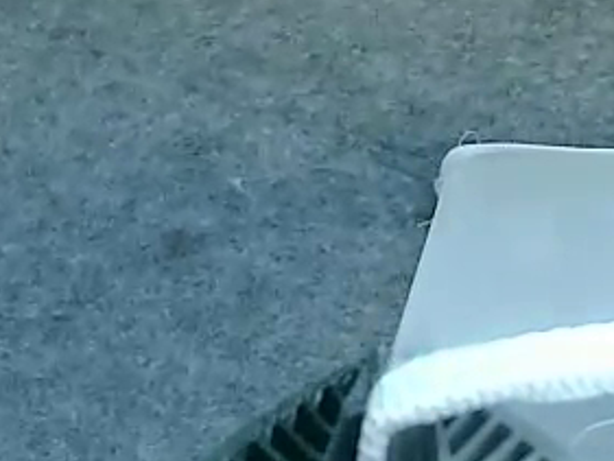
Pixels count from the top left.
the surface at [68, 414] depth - 29.6 centimetres
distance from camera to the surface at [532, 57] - 32.8 centimetres
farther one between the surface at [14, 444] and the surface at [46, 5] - The surface at [46, 5]
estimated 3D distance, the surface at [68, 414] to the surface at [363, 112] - 13.2 centimetres
